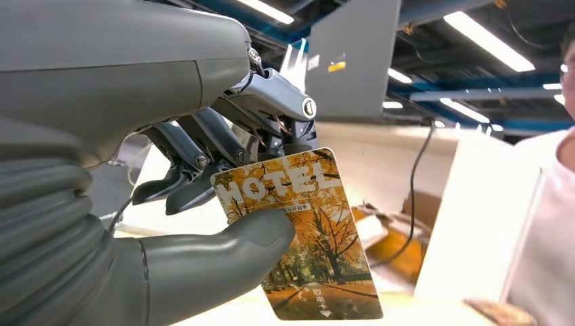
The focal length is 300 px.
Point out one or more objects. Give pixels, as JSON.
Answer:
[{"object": "hotel key card", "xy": [305, 237]}]

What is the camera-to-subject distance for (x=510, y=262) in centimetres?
45.4
